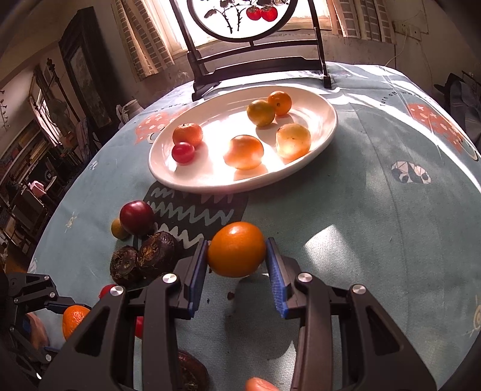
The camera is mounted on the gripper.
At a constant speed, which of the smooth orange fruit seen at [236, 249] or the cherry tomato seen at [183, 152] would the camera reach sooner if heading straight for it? The smooth orange fruit.
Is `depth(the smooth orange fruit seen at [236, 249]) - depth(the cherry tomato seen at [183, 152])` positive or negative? Negative.
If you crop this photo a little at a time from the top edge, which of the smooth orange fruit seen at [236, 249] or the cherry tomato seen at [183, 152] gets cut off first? The cherry tomato.
